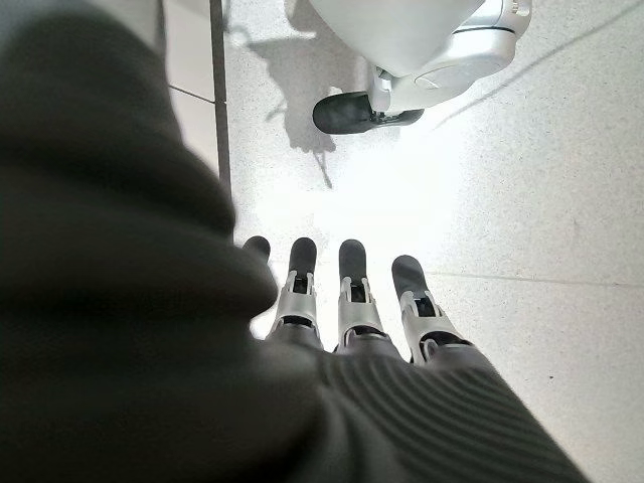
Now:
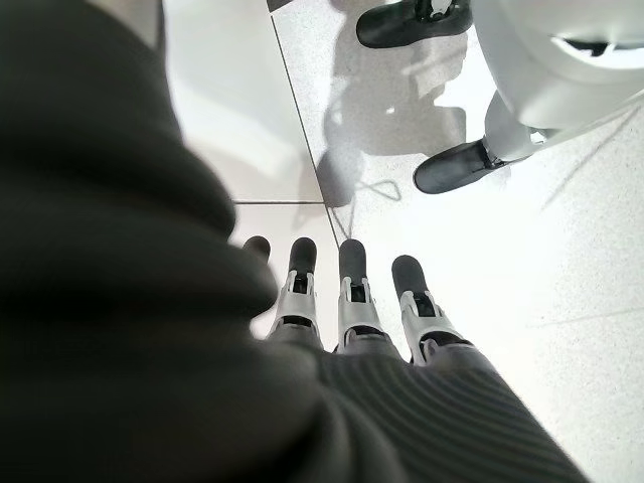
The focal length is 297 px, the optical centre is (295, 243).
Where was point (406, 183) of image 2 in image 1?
[304, 114]
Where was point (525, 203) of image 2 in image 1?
[394, 165]
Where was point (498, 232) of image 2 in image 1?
[365, 185]
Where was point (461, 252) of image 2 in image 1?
[332, 194]
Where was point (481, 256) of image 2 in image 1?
[346, 201]
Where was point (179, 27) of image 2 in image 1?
out of view
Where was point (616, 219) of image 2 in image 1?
[454, 199]
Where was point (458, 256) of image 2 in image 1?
[328, 197]
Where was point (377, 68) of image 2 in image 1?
out of view
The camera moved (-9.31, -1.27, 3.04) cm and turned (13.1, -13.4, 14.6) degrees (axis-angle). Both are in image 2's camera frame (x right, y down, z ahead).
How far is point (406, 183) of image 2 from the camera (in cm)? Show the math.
Match in image 1: (304, 114)
Lens distortion: small
With the camera's turn undone = (304, 114) rotated by (-13.1, 13.4, -14.6) degrees = (348, 179)
Parallax in x = 348 - 406 = -58 px
Pixels from centre = 348 - 295 = 53 px
Depth = (focal length * move right - pixels from centre * move ahead) / parallax = (297 * (-9.31) - 53 * 3.04) / (-58) = (-2765.07 - 161.12) / (-58) = -2926.19 / (-58) = 50.5 cm
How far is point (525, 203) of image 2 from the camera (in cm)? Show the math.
Match in image 1: (394, 165)
Lens distortion: small
With the camera's turn undone = (394, 165) rotated by (-13.1, 13.4, -14.6) degrees = (455, 197)
Parallax in x = 455 - 525 = -70 px
Pixels from centre = 455 - 295 = 160 px
Depth = (focal length * move right - pixels from centre * move ahead) / parallax = (297 * (-9.31) - 160 * 3.04) / (-70) = (-2765.07 - 486.4) / (-70) = -3251.47 / (-70) = 46.4 cm
